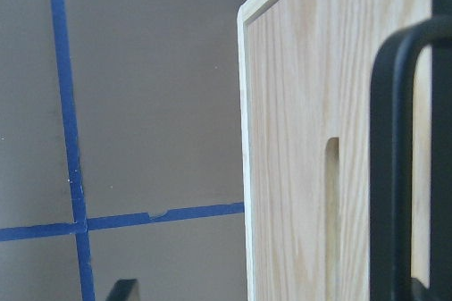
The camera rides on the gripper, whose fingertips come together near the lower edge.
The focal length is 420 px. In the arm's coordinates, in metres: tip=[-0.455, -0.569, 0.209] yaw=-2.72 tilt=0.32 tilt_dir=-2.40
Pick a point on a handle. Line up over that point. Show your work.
Handle: pixel (397, 59)
Spot straight below the gripper: (180, 212)
Error right in the image ≈ 0.029 m
Error up in the image ≈ 0.080 m
Image right, in the arm's axes = (cos(yaw), sin(yaw)) = (cos(-2.72), sin(-2.72)) = (-0.912, -0.409)
Image up, in the arm's axes = (-sin(yaw), cos(yaw)) = (0.409, -0.912)
Move = error right * image right + error up * image up = 0.029 * (-0.912, -0.409) + 0.080 * (0.409, -0.912) = (0.006, -0.085) m
Goal = tip + move = (-0.455, -0.569) + (0.006, -0.085) = (-0.449, -0.654) m
Distance to move = sqrt(0.006^2 + (-0.085)^2) = 0.085 m
Lined up already (within 0.02 m)? 0.085 >= 0.02, so no
